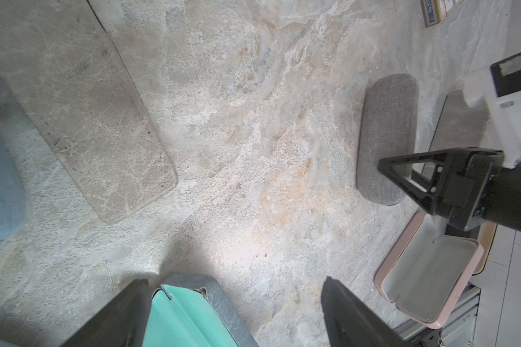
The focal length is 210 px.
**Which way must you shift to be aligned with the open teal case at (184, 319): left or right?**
Confirmed: left.

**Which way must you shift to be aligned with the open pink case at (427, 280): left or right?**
Confirmed: right.

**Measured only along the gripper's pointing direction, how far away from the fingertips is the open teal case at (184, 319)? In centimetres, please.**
Around 6.6 cm to go.

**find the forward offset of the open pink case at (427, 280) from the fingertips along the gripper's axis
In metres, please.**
Estimated 0.175 m.

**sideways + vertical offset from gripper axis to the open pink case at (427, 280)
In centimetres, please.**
You'd move 32.2 cm right and 23.6 cm down.

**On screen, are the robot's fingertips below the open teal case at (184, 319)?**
No.

